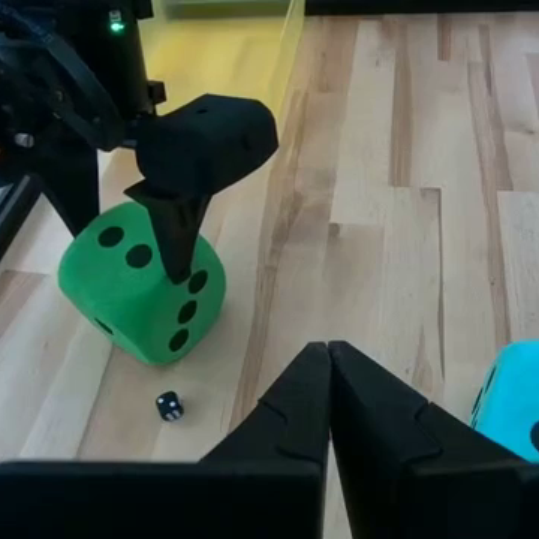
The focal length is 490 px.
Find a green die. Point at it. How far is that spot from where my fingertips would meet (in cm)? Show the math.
Where the fingertips would meet: pixel (329, 358), depth ≈ 11.0 cm
Green die: pixel (154, 315), depth ≈ 28.9 cm
Forward = object depth − fingertip depth = 28.9 − 11.0 = 17.9 cm
Right of the fingertips ≈ -8.7 cm
Down from the fingertips ≈ 0.5 cm
Distance = √(forward² + right² + down²) = √(17.9² + (-8.7)² + 0.5²) = 19.9 cm
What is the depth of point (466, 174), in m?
0.405
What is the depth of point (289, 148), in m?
0.446
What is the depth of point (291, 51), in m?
0.511
